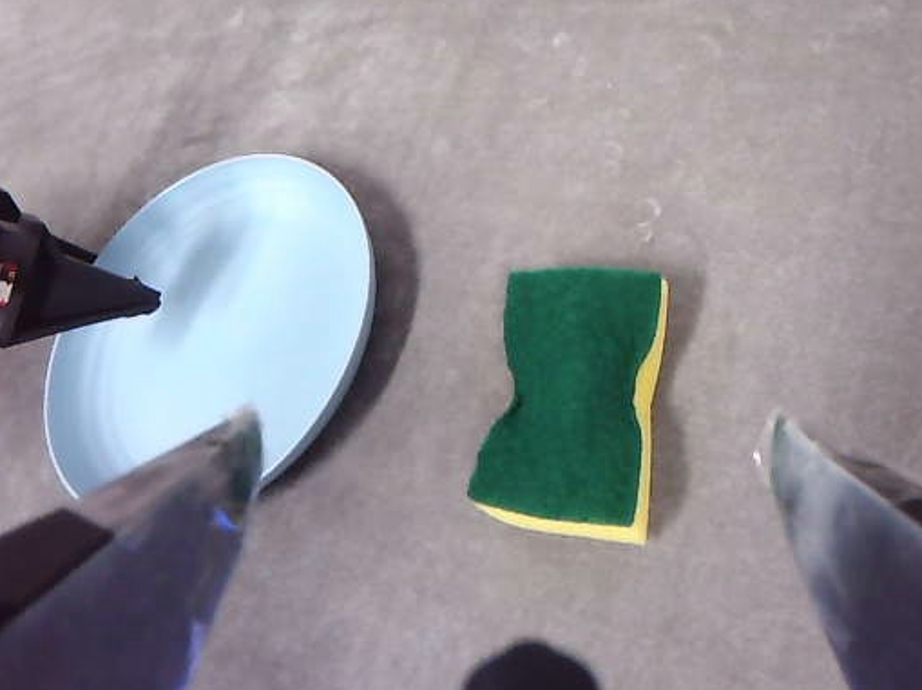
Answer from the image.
Prompt: In the wrist view, how should the gripper be shifted to sit in line with the sponge? Give it in centimetres.
Response: 1.8 right, then 10.0 down

Prompt: What's the forward offset of the plate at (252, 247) from the fingertips along the tool axis? Give it in centimetres. Digits only.
Response: 31.6

Prompt: Distance from the jaw tips to the sponge along the approach axis? Give it in centimetres. Digits only.
Response: 14.2

